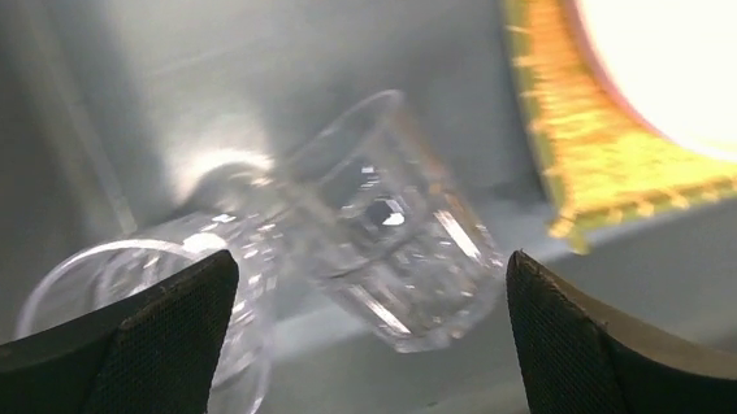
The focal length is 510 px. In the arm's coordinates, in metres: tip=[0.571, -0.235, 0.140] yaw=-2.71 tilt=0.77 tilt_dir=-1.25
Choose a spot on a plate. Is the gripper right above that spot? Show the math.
Plate: at (701, 1)
Spot straight below the gripper: (355, 207)
Offset right in the image ~ 0.159 m
Offset up in the image ~ 0.100 m
Image right, in the arm's axes = (cos(yaw), sin(yaw)) = (cos(-2.71), sin(-2.71)) = (-0.908, -0.418)
Image up, in the arm's axes = (-sin(yaw), cos(yaw)) = (0.418, -0.908)
Move = offset right * image right + offset up * image up = 0.159 * (-0.908, -0.418) + 0.100 * (0.418, -0.908) = (-0.103, -0.157) m
New position = tip + move = (0.571, -0.235) + (-0.103, -0.157) = (0.468, -0.392) m
Length of the move = sqrt((-0.103)**2 + (-0.157)**2) = 0.188 m
Lined up (within 0.02 m)? 0.188 >= 0.02, so no
